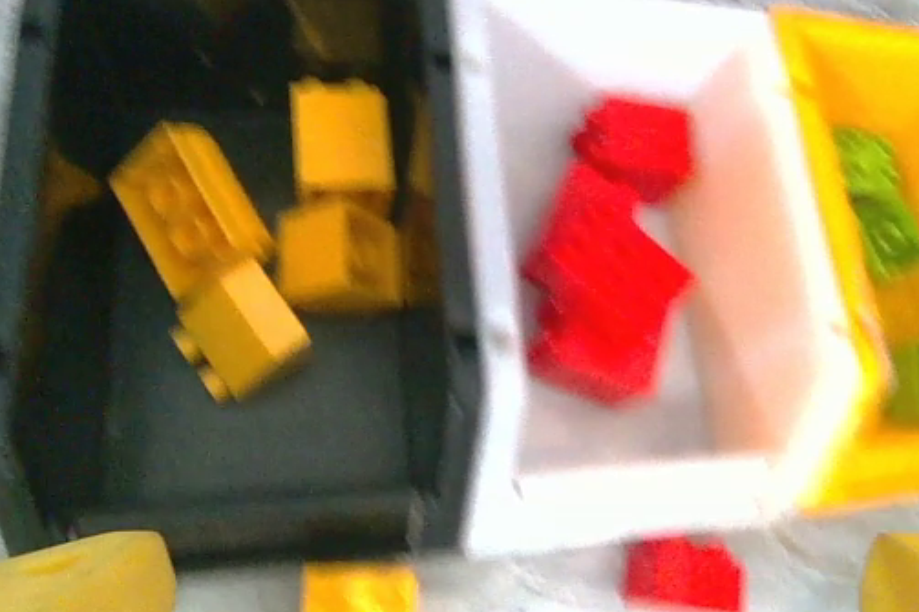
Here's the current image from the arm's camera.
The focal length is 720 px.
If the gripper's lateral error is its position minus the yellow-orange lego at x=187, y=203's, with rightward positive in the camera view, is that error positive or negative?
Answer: positive
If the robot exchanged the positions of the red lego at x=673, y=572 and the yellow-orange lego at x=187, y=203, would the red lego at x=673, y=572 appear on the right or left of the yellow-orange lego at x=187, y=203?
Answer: left
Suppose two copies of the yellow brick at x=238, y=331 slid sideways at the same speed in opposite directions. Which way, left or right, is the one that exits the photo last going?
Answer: right
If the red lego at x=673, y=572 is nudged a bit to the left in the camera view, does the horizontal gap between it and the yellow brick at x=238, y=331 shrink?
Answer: yes
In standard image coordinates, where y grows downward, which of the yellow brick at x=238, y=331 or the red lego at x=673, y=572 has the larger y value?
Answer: the red lego
